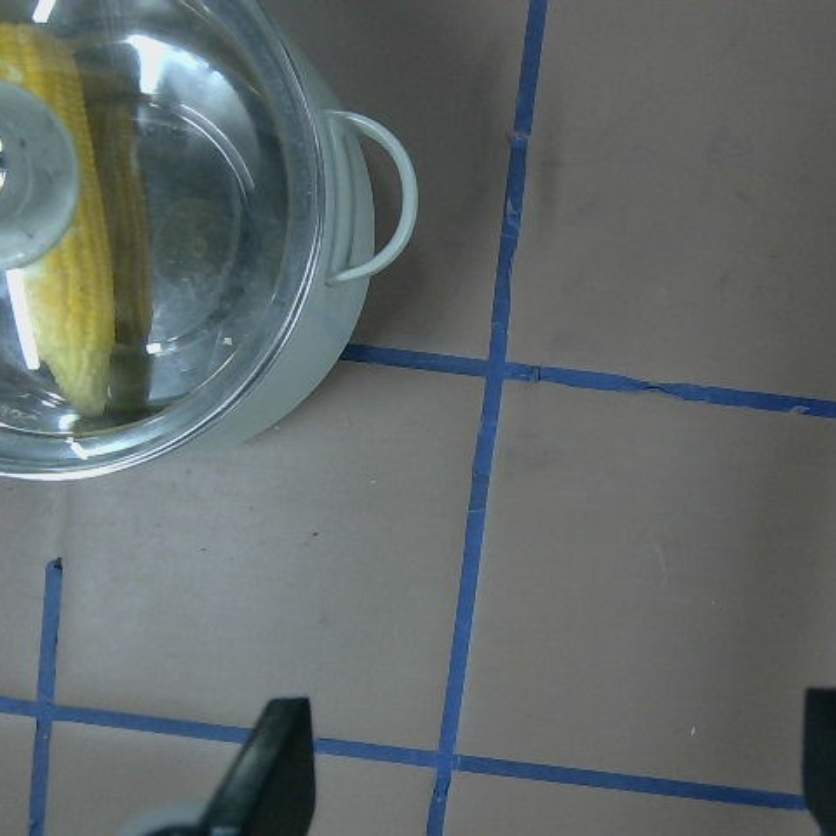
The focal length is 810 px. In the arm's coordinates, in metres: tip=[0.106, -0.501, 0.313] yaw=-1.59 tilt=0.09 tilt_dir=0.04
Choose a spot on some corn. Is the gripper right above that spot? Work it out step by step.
Corn: at (74, 263)
Where the gripper would land: (519, 504)
Gap right in the image ≈ -0.210 m
Gap up in the image ≈ 0.131 m
Image right, in the arm's axes = (cos(yaw), sin(yaw)) = (cos(-1.59), sin(-1.59)) = (-0.019, -1.000)
Image up, in the arm's axes = (-sin(yaw), cos(yaw)) = (1.000, -0.019)
Move = gap right × image right + gap up × image up = -0.210 × (-0.019, -1.000) + 0.131 × (1.000, -0.019) = (0.135, 0.208) m
New position = tip + move = (0.106, -0.501) + (0.135, 0.208) = (0.241, -0.293) m
Length of the move = √(0.135² + 0.208²) = 0.248 m
Lined up (within 0.02 m)? 0.248 ≥ 0.02, so no
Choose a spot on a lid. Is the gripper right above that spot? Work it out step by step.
Lid: at (195, 227)
Where the gripper would land: (519, 504)
Gap right in the image ≈ -0.166 m
Gap up in the image ≈ 0.157 m
Image right, in the arm's axes = (cos(yaw), sin(yaw)) = (cos(-1.59), sin(-1.59)) = (-0.019, -1.000)
Image up, in the arm's axes = (-sin(yaw), cos(yaw)) = (1.000, -0.019)
Move = gap right × image right + gap up × image up = -0.166 × (-0.019, -1.000) + 0.157 × (1.000, -0.019) = (0.160, 0.163) m
New position = tip + move = (0.106, -0.501) + (0.160, 0.163) = (0.266, -0.338) m
Length of the move = √(0.160² + 0.163²) = 0.228 m
Lined up (within 0.02 m)? 0.228 ≥ 0.02, so no
